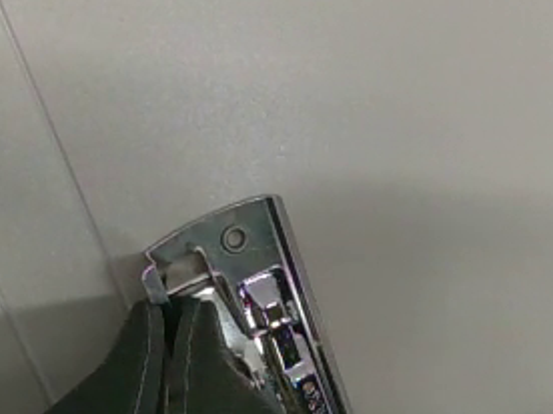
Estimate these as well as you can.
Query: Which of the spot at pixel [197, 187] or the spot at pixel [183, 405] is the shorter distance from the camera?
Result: the spot at pixel [183, 405]
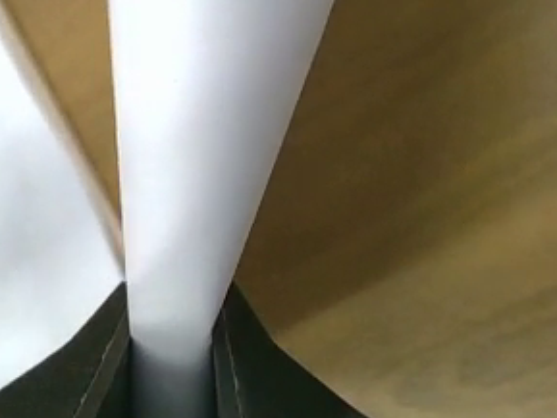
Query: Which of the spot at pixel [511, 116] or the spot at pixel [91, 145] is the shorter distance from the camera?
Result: the spot at pixel [511, 116]
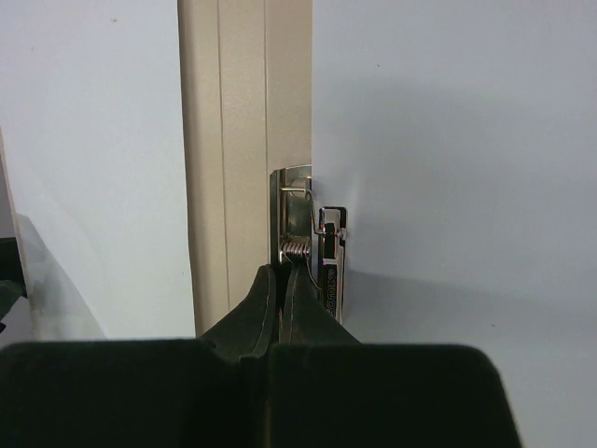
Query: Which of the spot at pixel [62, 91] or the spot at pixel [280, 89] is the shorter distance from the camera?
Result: the spot at pixel [280, 89]
